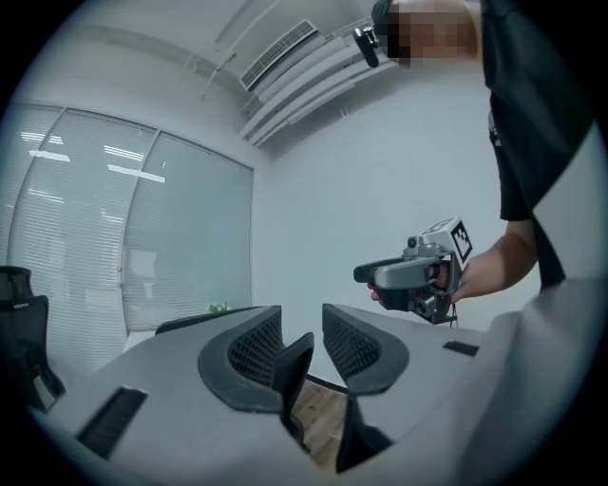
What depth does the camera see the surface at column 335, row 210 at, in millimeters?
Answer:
Roughly 1179 mm.
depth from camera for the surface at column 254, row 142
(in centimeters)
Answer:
Roughly 155.2 cm.
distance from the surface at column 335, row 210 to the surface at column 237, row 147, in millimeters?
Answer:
Roughly 1350 mm.
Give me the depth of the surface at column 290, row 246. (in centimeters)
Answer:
It's 143.0 cm away.
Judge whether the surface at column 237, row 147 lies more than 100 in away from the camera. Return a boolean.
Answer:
false
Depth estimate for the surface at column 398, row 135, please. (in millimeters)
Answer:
About 899 mm from the camera.
